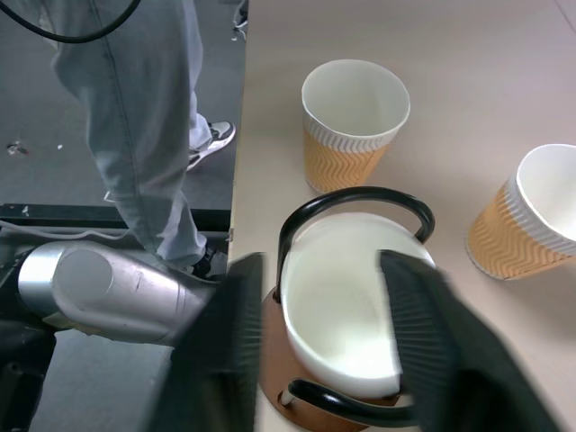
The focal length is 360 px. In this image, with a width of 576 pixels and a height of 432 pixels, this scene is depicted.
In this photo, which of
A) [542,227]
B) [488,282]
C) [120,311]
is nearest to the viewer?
[542,227]

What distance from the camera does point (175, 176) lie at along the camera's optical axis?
2.388ft

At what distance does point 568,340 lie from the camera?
252mm

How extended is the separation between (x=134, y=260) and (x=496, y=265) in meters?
0.368

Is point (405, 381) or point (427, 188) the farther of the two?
point (427, 188)

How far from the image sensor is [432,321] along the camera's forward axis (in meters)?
0.069

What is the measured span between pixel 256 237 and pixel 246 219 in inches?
0.71

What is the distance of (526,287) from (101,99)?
58.6 cm

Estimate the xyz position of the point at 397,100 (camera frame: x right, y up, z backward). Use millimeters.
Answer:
(83, 86, -258)

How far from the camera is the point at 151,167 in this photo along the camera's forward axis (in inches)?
26.06

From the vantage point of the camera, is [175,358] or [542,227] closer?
[175,358]

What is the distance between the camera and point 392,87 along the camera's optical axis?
0.848ft

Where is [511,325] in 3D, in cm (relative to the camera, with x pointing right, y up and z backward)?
(16.6, -7.8, -25.5)

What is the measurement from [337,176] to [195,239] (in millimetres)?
734

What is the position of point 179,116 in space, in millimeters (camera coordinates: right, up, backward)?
(-183, 178, -619)

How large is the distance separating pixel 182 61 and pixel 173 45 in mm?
41

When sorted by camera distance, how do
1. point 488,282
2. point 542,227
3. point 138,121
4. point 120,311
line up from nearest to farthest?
point 542,227 < point 488,282 < point 120,311 < point 138,121

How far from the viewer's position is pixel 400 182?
1.002 feet

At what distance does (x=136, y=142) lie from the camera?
2.003 ft

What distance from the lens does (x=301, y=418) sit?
0.674 ft

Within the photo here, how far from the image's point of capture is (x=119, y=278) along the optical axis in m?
0.377

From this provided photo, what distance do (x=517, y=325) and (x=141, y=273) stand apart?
14.62 inches

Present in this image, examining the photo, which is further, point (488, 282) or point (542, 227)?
point (488, 282)
